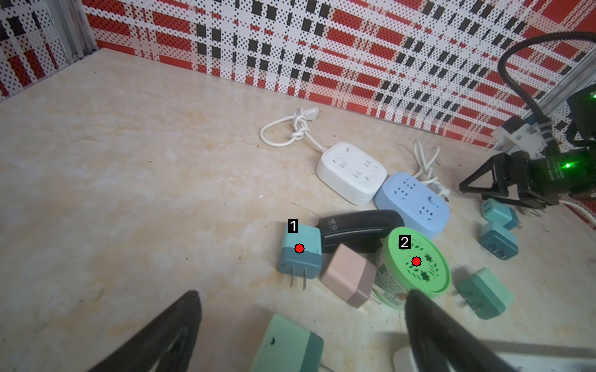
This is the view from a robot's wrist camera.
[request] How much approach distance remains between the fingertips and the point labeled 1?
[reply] 0.099 m
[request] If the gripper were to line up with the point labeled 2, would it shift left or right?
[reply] right
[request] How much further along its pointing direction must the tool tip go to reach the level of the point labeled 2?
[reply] 0.094 m
